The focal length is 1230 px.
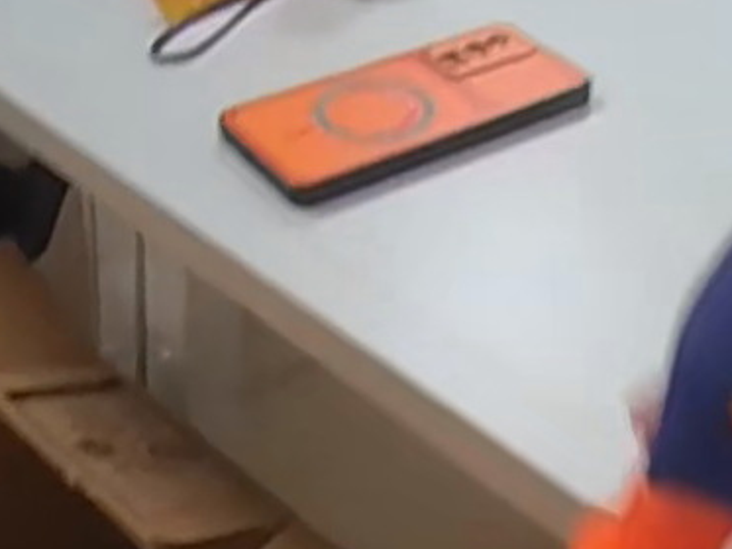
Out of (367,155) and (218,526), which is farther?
(218,526)

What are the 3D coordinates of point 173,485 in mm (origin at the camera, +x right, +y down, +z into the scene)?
(-109, 120, 716)

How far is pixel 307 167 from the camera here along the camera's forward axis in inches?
20.70

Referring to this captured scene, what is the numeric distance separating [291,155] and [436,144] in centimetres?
6.4

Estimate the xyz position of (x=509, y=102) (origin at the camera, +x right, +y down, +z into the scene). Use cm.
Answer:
(6.6, -7.9, 56.3)

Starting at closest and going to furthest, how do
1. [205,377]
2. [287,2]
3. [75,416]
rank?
[287,2]
[75,416]
[205,377]

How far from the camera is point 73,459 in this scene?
2.357ft

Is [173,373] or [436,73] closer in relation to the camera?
[436,73]

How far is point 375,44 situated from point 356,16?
1.9cm

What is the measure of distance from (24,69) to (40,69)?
14mm

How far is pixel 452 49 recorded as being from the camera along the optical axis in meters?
0.601

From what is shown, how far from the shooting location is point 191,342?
0.927m

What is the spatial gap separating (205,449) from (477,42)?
312mm

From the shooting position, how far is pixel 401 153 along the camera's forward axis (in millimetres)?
536

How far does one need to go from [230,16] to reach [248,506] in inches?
10.77

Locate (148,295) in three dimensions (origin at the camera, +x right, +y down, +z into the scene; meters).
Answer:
(-0.159, 0.015, 0.915)

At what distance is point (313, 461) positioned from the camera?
0.985 metres

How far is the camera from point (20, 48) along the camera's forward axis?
1.189m

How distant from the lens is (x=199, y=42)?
642 mm

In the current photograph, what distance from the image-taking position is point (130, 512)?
68.2 cm

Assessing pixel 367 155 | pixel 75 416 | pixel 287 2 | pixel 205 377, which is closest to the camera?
pixel 367 155

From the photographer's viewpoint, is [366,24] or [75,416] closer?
[366,24]

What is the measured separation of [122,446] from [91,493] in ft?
0.184
